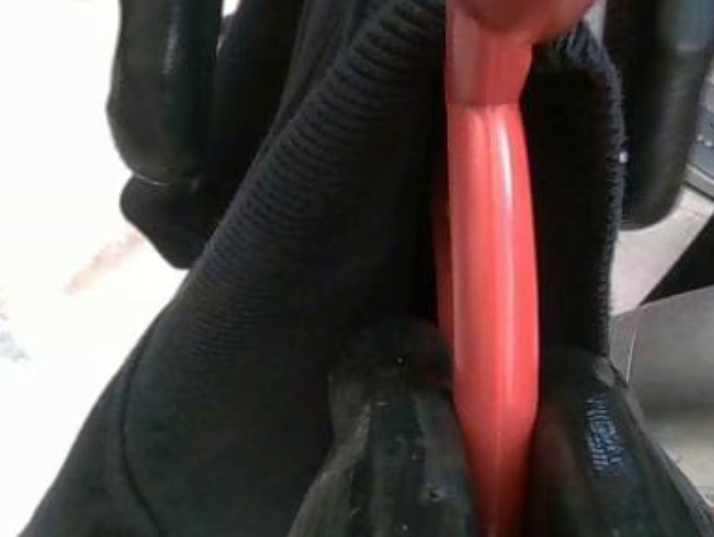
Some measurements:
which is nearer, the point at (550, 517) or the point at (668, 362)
The point at (550, 517)

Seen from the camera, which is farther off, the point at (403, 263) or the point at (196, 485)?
The point at (196, 485)

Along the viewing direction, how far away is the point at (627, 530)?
5.9 centimetres

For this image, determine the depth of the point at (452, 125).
7.3 centimetres

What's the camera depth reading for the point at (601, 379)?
7.4 centimetres

